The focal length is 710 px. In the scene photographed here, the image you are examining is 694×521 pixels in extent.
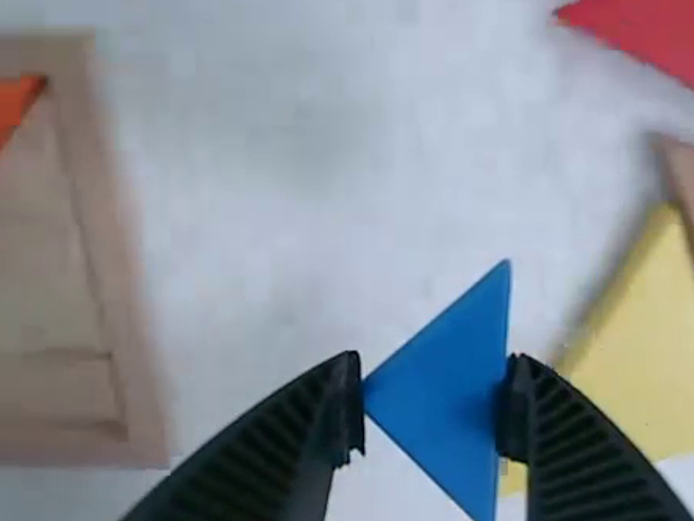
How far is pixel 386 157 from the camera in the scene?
18.0 centimetres

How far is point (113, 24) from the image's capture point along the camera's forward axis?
0.178m

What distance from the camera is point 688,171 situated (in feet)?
0.554

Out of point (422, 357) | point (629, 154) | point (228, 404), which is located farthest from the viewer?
point (228, 404)

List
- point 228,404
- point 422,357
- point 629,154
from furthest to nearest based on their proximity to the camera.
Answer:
point 228,404, point 629,154, point 422,357

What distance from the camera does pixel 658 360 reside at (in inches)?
7.53

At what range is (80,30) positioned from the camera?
0.180 metres

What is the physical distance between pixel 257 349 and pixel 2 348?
7.6cm

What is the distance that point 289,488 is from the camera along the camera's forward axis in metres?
0.097

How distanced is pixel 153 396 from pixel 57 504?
5.8 centimetres

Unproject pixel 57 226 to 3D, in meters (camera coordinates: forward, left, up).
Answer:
(0.201, 0.079, 0.009)

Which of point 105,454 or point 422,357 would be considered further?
point 105,454

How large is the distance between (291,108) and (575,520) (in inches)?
4.87

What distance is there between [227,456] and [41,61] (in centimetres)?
12.6

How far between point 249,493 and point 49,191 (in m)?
0.131

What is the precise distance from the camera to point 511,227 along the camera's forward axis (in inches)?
7.28

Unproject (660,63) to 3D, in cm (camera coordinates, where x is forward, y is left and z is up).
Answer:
(15.9, -7.1, 4.5)

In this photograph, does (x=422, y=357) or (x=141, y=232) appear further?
(x=141, y=232)

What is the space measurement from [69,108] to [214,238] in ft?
0.160

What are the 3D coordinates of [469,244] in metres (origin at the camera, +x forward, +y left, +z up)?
(0.189, -0.033, 0.004)

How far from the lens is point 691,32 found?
0.510 ft

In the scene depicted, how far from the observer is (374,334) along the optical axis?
0.205 metres

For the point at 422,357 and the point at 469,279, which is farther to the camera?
the point at 469,279
